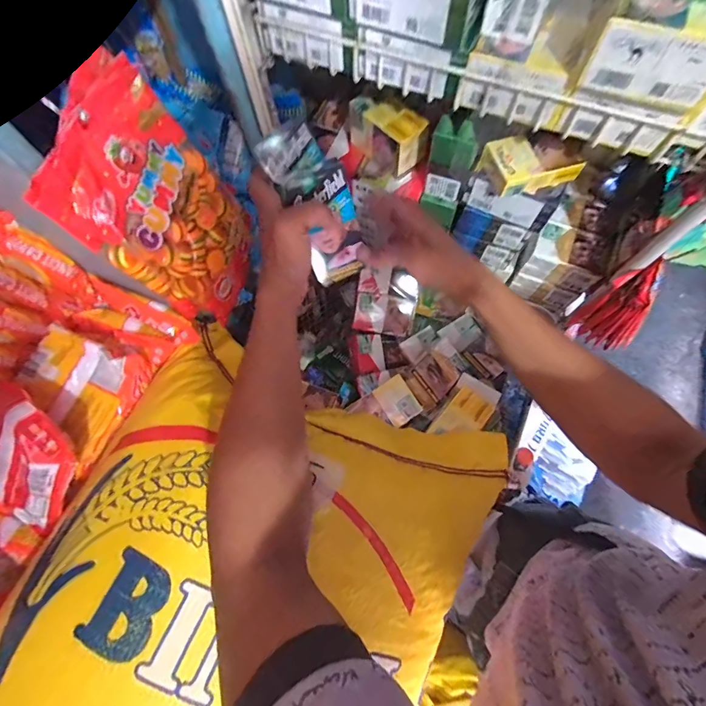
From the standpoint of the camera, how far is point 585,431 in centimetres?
36.1

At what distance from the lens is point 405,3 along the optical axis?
0.293 metres

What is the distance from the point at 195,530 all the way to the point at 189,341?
21.3 cm

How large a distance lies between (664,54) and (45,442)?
547mm

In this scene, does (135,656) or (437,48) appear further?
(437,48)

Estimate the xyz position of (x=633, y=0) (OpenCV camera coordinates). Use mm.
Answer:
(192, -241, 254)

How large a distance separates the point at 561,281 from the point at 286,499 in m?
0.460

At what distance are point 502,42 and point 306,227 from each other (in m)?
0.225

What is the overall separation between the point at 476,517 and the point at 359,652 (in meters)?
0.210

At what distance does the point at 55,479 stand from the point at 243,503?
203 mm

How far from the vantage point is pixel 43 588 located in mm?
283

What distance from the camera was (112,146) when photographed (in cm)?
26.9

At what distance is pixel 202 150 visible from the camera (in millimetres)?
451

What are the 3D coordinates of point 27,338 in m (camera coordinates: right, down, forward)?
(-0.320, -0.014, 0.364)

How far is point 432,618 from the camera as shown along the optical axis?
32.2 cm

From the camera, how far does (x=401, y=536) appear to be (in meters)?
0.324

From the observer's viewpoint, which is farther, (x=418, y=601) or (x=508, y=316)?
(x=508, y=316)

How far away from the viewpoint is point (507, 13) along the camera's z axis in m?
0.293

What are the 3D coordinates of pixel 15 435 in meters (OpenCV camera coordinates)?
(-0.282, 0.069, 0.310)

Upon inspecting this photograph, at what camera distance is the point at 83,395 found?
0.368m

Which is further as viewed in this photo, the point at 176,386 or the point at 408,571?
the point at 176,386

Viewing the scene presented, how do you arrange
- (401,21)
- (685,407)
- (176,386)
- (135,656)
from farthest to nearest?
(685,407) > (176,386) > (401,21) > (135,656)

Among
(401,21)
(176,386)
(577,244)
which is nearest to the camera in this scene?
(401,21)
